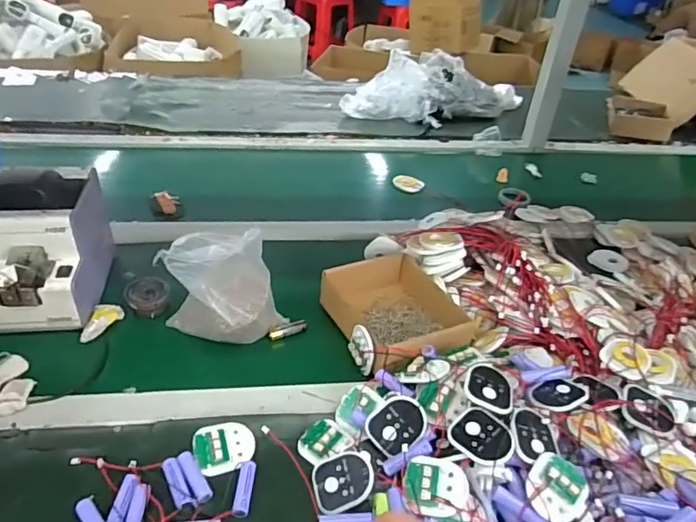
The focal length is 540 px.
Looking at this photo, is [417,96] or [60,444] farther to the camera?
[417,96]

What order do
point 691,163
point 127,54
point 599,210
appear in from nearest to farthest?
point 599,210
point 691,163
point 127,54

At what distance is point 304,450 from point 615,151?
995 millimetres

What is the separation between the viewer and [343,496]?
493mm

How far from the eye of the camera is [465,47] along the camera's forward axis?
6.873 ft

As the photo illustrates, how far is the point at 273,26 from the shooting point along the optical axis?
7.985 feet

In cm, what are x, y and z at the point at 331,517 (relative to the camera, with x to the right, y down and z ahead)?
(-1.5, 22.5, 47.4)

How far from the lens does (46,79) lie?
4.353ft

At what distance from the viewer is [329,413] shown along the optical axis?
1.892ft

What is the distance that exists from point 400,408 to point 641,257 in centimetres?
50.9

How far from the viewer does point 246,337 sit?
0.628m

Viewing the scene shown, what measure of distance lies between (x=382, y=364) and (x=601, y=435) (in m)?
0.226

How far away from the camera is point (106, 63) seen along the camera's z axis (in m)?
1.889

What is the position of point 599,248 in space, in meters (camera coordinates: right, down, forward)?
(0.396, -0.019, 0.864)

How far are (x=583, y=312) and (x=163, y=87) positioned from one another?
3.627ft

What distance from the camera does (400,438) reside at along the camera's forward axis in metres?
0.528

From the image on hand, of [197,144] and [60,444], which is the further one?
[197,144]

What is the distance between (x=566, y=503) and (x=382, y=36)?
2.436 m

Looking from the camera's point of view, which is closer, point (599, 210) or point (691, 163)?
point (599, 210)

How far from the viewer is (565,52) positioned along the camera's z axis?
1.044 meters

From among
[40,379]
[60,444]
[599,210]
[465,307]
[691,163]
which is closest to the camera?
[60,444]

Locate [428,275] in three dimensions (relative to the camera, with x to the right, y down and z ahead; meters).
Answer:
(0.106, 0.020, 0.720)

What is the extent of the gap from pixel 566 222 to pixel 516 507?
57.3 centimetres
